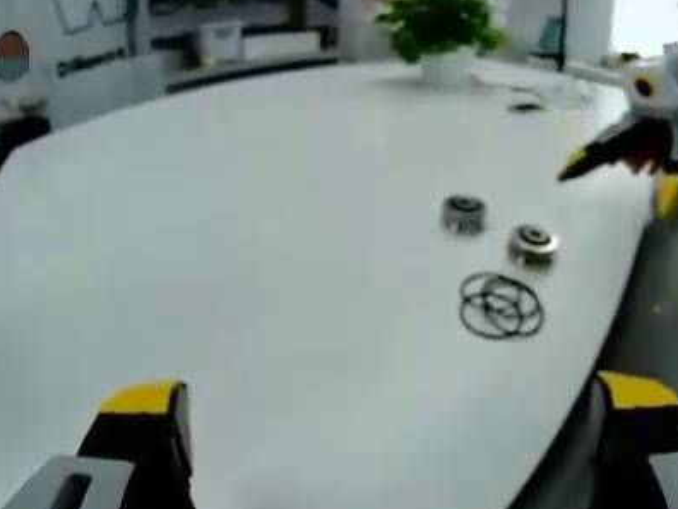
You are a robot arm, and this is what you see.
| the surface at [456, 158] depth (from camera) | 17.9 inches |
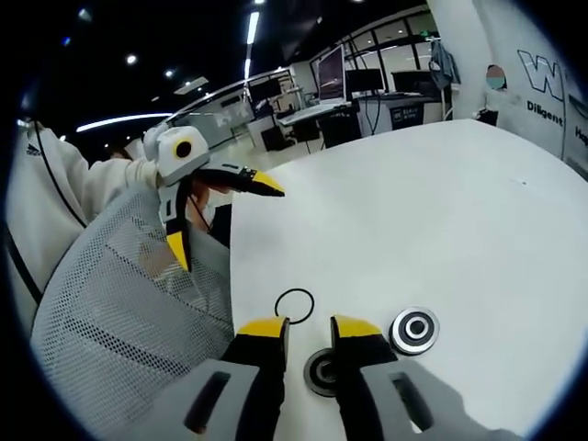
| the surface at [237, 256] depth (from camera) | 11.1 inches |
